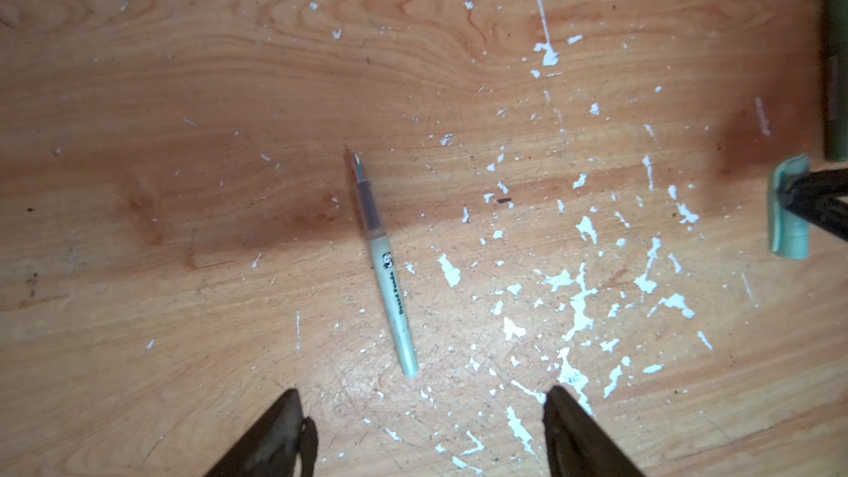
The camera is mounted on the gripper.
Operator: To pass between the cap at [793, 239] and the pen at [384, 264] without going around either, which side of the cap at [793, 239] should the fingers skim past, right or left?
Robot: left
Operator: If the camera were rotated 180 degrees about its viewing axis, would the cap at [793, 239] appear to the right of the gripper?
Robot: no
